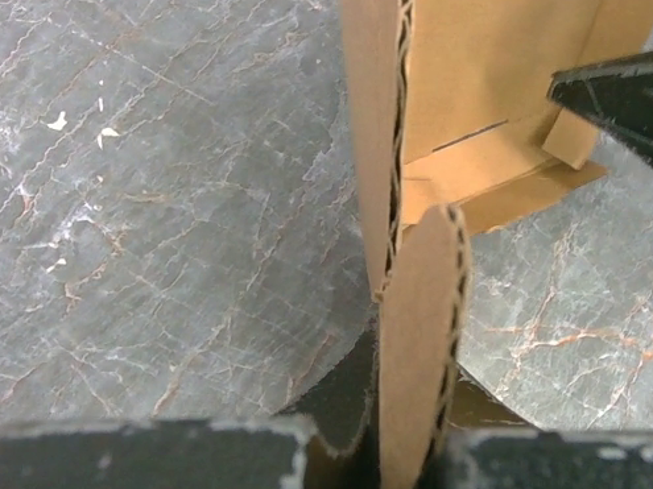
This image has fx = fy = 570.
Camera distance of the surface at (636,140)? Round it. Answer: 8 in
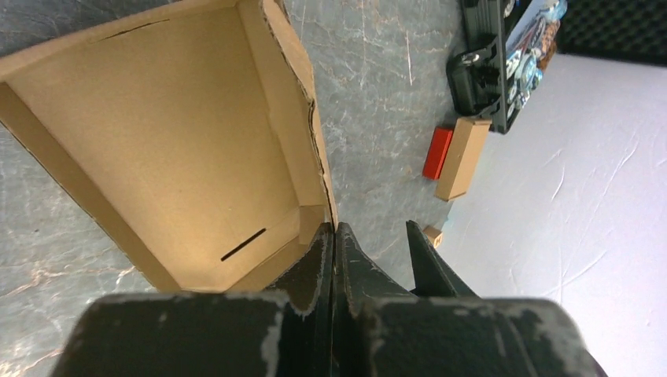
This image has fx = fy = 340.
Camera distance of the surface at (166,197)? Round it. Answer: 9 in
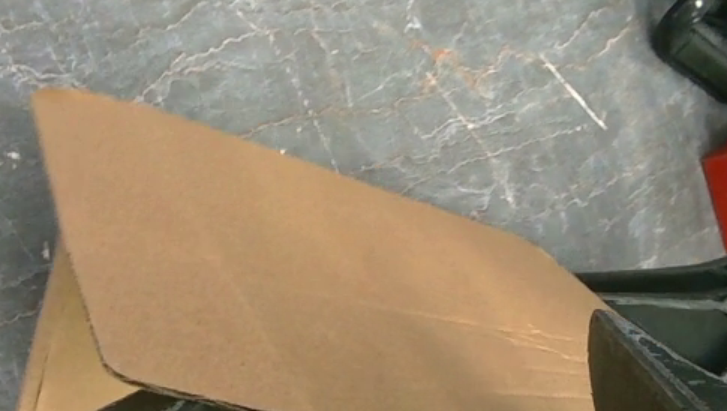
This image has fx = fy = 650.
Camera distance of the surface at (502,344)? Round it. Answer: 7 in
